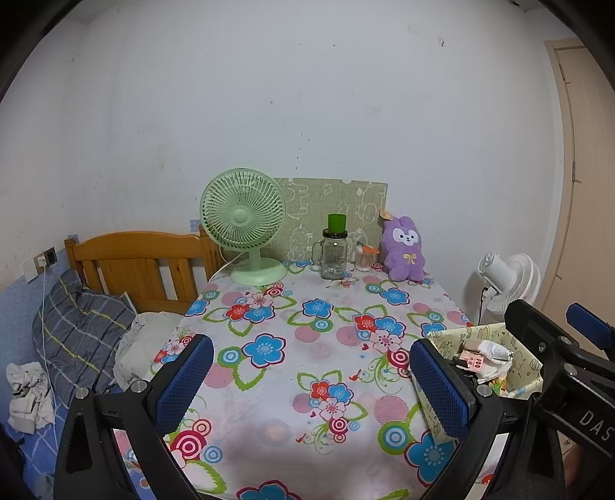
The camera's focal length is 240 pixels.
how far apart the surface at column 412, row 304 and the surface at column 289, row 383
0.385 m.
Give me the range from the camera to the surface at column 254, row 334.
0.470 m.
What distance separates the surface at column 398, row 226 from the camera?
0.725 m.
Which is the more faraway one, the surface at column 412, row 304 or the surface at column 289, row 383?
The surface at column 412, row 304.
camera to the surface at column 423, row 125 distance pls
0.631 m.
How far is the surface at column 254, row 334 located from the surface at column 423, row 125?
0.819 m.
